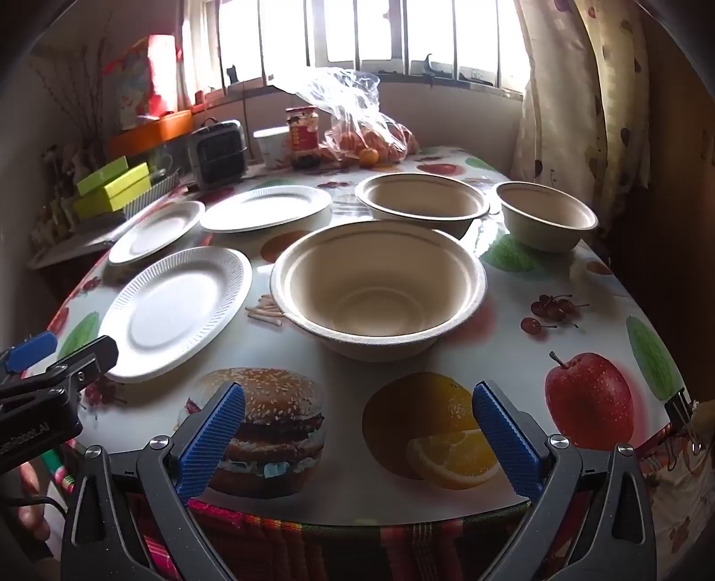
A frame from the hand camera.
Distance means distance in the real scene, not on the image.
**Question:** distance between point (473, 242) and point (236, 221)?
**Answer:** Roughly 28.9cm

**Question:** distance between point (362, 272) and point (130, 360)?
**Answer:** Roughly 20.4cm

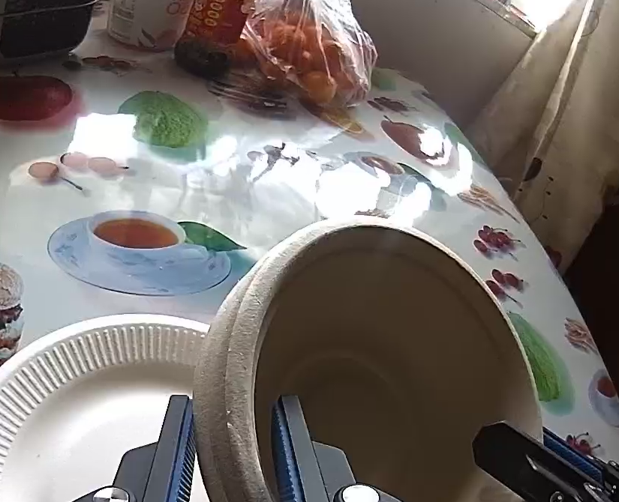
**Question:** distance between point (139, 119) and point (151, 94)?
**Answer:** Roughly 4.8cm

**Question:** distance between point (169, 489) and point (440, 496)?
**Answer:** Roughly 12.3cm

